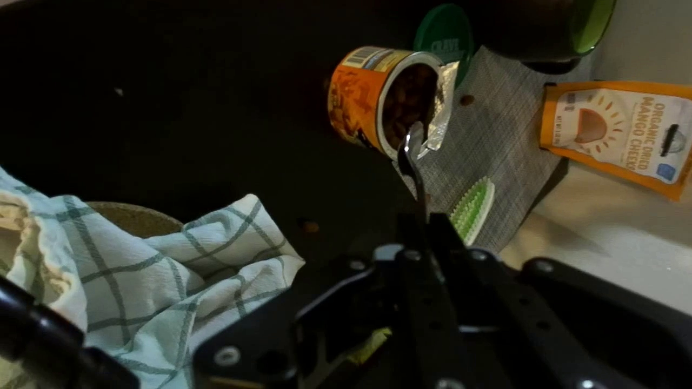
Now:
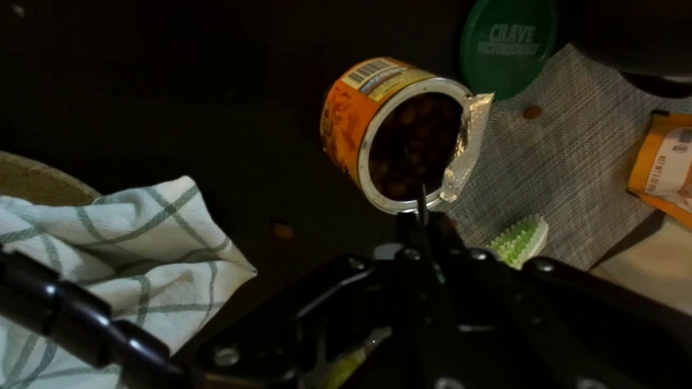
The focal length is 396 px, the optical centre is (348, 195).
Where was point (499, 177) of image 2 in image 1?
[453, 154]
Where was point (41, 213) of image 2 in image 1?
[159, 241]
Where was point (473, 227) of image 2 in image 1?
[441, 197]
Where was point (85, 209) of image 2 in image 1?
[189, 232]
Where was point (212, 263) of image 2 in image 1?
[278, 258]
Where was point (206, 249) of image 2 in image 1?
[271, 248]
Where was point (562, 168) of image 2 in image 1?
[493, 139]
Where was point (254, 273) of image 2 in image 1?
[303, 262]
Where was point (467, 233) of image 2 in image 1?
[438, 201]
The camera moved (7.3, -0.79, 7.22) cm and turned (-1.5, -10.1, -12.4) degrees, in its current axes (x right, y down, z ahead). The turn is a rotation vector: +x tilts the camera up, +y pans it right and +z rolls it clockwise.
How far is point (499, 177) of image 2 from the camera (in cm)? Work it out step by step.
Same point in image 1: (453, 154)
Lens distortion: small
Without the rotation = (453, 154) rotated by (1.5, 10.1, 12.4) degrees = (540, 173)
Disparity in x = 540 − 499 = 41 px
Pixels from centre = 540 − 348 = 192 px
Depth = (focal length × move right − pixels from centre × move ahead) ÷ disparity = (396 × 7.3 − 192 × 7.22) ÷ 41 = (2890.8 − 1386.24) ÷ 41 = 1504.56 ÷ 41 = 36.7 cm
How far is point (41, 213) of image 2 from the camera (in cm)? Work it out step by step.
Same point in image 1: (159, 241)
Lens distortion: small
Without the rotation = (159, 241) rotated by (1.5, 10.1, 12.4) degrees = (235, 196)
Disparity in x = 235 − 41 = 194 px
Pixels from centre = 235 − 348 = -113 px
Depth = (focal length × move right − pixels from centre × move ahead) ÷ disparity = (396 × 7.3 − (-113) × 7.22) ÷ 194 = (2890.8 − (-815.86)) ÷ 194 = 3706.66 ÷ 194 = 19.1 cm
